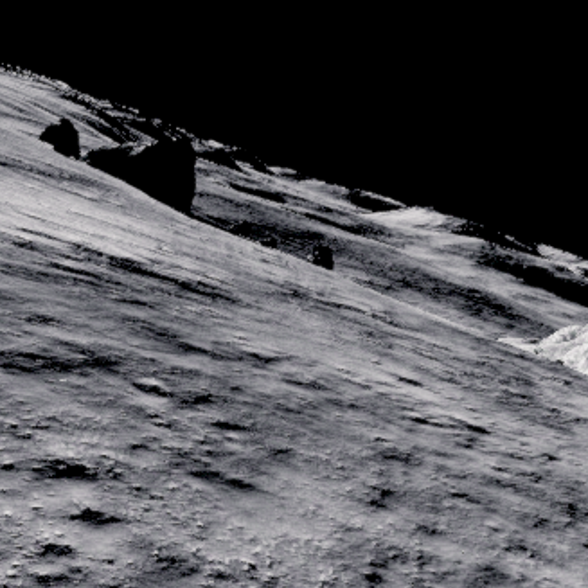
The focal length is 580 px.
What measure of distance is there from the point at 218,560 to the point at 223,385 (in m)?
5.92

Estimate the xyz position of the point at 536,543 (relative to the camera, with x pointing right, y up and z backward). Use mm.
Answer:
(4695, -4881, -11287)

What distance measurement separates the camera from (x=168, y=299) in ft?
60.0

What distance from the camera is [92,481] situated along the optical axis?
26.0 feet

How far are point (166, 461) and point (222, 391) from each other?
145 inches

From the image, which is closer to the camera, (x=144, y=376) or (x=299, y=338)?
(x=144, y=376)

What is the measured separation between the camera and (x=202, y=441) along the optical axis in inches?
402

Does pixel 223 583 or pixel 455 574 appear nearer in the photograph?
pixel 223 583

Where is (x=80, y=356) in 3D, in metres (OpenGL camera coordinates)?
(-4.43, -1.32, -11.70)

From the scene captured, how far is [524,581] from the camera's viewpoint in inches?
383

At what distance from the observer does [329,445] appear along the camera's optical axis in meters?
12.1

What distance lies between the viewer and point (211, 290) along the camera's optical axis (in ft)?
71.1

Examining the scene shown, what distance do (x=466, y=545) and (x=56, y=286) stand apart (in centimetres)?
1179

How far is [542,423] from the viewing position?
2036 centimetres

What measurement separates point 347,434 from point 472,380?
1134cm

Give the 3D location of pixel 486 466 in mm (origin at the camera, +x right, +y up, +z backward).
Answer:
(4744, -4311, -14386)

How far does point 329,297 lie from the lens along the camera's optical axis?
95.4 ft

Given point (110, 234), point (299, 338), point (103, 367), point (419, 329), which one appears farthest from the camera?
point (419, 329)

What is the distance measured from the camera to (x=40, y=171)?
34690mm

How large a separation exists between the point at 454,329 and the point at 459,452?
62.6 feet

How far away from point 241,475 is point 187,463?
37.1 inches

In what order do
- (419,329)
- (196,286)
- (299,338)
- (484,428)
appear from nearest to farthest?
(484,428) < (299,338) < (196,286) < (419,329)
